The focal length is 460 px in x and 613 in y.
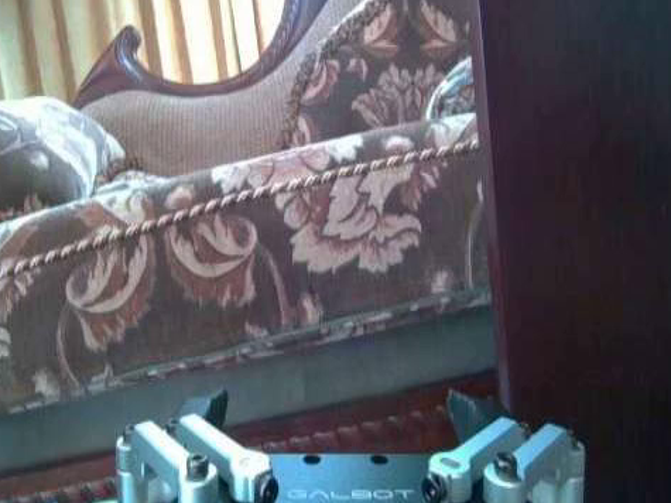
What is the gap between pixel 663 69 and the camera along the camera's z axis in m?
0.359

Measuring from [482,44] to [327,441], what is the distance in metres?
0.540

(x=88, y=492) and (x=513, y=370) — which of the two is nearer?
(x=513, y=370)

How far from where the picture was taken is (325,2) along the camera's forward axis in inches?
63.81

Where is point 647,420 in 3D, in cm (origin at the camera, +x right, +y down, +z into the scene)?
(25.5, 10.4, 38.8)

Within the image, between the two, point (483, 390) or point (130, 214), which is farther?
point (483, 390)

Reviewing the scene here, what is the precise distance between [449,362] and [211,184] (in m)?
0.441

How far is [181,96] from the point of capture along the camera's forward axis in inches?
61.83

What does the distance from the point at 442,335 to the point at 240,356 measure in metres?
0.329

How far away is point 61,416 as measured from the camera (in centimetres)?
73.3

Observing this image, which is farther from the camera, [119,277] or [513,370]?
[119,277]

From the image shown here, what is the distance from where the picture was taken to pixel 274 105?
1.543m

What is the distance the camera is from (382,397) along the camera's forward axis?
768mm

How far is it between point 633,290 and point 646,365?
0.159 ft

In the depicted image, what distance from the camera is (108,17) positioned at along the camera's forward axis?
213.9 cm

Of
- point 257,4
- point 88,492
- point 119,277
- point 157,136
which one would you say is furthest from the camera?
point 257,4

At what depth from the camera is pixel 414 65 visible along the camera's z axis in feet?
4.195

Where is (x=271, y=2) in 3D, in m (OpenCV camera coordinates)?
(-0.305, -0.890, 2.164)

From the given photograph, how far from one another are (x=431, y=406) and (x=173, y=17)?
77.94 inches

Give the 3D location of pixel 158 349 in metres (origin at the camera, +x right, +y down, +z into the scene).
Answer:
(-0.253, 0.105, 0.642)

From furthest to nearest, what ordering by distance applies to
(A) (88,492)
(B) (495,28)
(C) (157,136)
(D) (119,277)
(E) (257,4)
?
(E) (257,4), (C) (157,136), (A) (88,492), (D) (119,277), (B) (495,28)

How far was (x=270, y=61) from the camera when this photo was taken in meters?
1.619

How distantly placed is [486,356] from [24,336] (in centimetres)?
71.2
